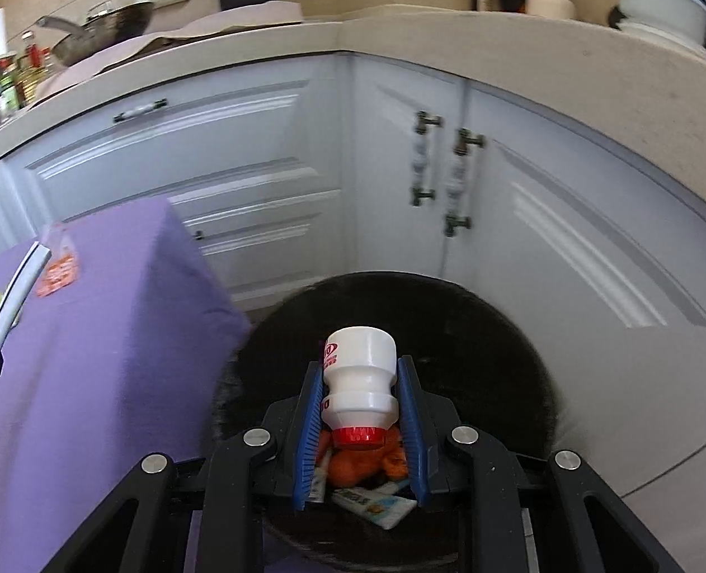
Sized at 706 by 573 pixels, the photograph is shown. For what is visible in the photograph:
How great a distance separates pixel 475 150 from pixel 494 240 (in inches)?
3.53

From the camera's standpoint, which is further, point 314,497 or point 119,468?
point 314,497

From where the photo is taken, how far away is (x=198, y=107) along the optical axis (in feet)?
1.784

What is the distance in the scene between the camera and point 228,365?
0.260m

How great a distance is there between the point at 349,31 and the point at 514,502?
63.2cm

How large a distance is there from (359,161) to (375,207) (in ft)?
0.370

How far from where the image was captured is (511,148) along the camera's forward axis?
0.249 m

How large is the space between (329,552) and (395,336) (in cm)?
23.4

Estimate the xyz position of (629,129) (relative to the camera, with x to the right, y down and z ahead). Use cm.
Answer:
(13.3, -7.7, 11.3)

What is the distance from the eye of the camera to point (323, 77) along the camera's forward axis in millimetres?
576

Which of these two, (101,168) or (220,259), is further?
(220,259)

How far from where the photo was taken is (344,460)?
0.336 metres

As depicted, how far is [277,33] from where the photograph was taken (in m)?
0.479

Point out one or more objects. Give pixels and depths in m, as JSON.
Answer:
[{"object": "red cap", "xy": [359, 439], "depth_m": 0.096}, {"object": "black trash bin", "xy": [495, 336], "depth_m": 0.303}]

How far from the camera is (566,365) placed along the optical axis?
0.771 ft

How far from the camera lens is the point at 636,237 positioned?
15.1 centimetres

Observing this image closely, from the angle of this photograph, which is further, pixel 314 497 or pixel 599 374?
pixel 314 497

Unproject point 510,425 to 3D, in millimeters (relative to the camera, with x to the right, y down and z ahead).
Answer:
(143, 127, 271)
